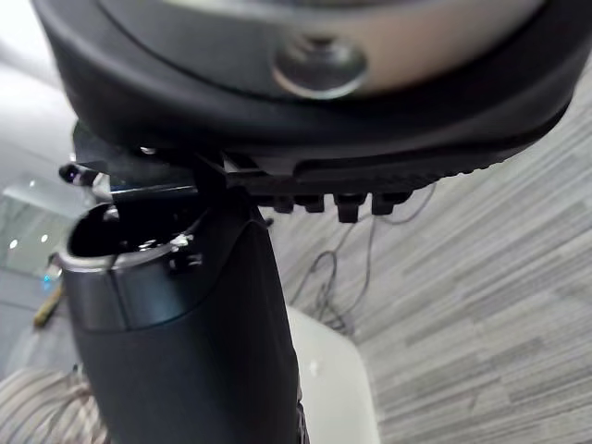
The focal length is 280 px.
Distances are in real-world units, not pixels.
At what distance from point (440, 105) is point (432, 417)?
80.5 cm

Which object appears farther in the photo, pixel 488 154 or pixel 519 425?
pixel 519 425

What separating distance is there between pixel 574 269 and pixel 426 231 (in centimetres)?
33.8

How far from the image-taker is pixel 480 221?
28.60 inches

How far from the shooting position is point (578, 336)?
50.6 centimetres

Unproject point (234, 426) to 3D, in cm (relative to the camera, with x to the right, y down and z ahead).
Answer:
(-1.6, 4.7, 6.5)

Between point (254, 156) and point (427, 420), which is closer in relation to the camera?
point (254, 156)

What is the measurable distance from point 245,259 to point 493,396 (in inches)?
28.92

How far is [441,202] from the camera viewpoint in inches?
32.82

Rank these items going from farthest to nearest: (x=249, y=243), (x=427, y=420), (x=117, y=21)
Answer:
(x=427, y=420) > (x=249, y=243) > (x=117, y=21)

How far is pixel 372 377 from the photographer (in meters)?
0.808

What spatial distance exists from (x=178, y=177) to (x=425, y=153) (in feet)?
0.181

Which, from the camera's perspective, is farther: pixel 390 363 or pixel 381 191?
pixel 390 363

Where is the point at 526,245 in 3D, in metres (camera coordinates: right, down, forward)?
(0.507, 0.045, 0.625)

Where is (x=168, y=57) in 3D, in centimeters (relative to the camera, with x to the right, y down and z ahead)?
(-2.4, -3.0, 5.0)

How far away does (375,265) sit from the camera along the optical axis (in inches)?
37.01

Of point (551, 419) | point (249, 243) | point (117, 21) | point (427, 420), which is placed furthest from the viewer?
point (427, 420)

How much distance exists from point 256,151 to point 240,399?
56 millimetres

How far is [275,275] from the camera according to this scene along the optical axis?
0.084 metres

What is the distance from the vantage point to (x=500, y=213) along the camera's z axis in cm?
69.8

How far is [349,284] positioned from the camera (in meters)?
1.021

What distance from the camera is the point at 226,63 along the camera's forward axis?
0.050 meters
